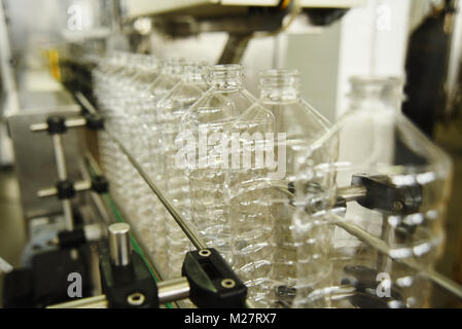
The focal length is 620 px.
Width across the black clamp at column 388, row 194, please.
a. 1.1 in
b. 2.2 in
a
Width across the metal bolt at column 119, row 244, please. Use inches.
0.6 in
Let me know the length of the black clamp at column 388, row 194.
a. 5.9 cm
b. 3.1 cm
a
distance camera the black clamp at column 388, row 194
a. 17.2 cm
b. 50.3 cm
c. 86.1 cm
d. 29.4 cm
b
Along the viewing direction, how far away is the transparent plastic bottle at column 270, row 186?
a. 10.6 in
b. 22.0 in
b
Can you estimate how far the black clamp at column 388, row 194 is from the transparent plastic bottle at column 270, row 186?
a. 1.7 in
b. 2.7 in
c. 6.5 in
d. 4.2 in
d
